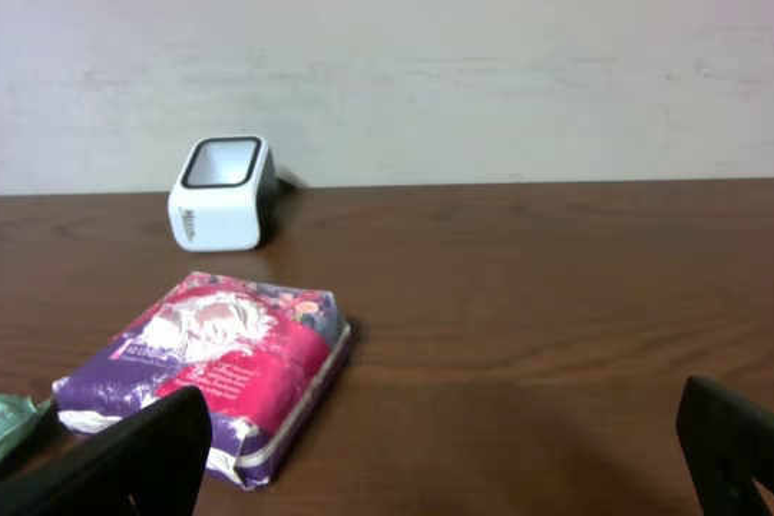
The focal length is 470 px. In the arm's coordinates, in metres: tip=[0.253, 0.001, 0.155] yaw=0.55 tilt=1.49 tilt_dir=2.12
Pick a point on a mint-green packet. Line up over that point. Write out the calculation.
Mint-green packet: pixel (12, 416)
Going straight down, the gripper lands: below the image
Offset right in the image ≈ -0.244 m
Offset up in the image ≈ 0.115 m
Image right, in the arm's axes = (cos(yaw), sin(yaw)) = (cos(0.55), sin(0.55)) = (0.853, 0.523)
Image up, in the arm's axes = (-sin(yaw), cos(yaw)) = (-0.523, 0.853)
Move = offset right × image right + offset up × image up = -0.244 × (0.853, 0.523) + 0.115 × (-0.523, 0.853) = (-0.268, -0.030) m
Goal = tip + move = (0.253, 0.001) + (-0.268, -0.030) = (-0.015, -0.029) m
Length of the move = √((-0.268)² + (-0.030)²) = 0.270 m
Lined up before moving (within 0.02 m)? 0.270 ≥ 0.02, so no
